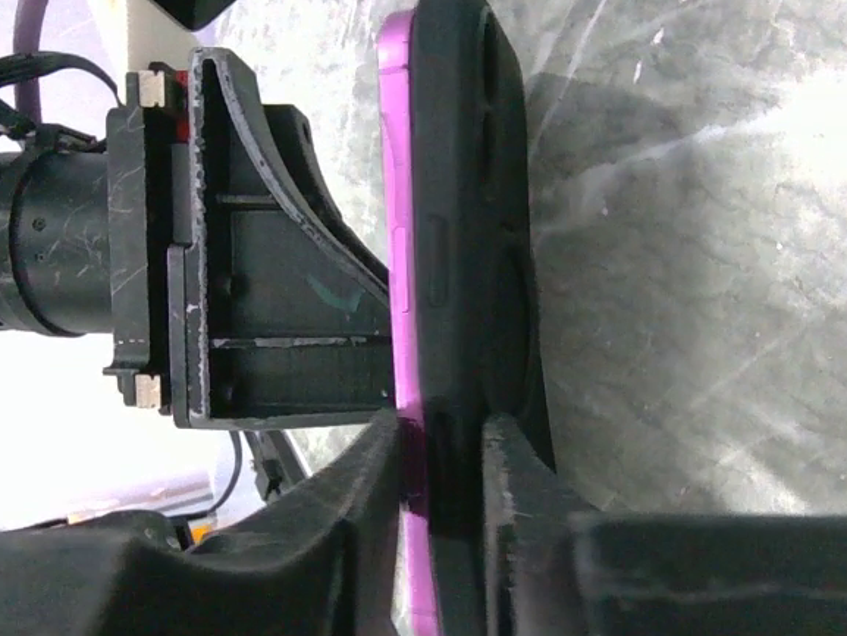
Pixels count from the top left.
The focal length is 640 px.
Q: What's the lateral misalignment of the black phone case at (480,369) relative to the jaws (m)?
A: 0.007 right
Q: How far in front of the end effector tip, along its axis, is the purple-edged phone at (394,34) (m)? Leave out the unit.
A: 0.051
Q: L/R offset to the purple-edged phone at (394,34) from the tips (m)?
A: 0.011 left
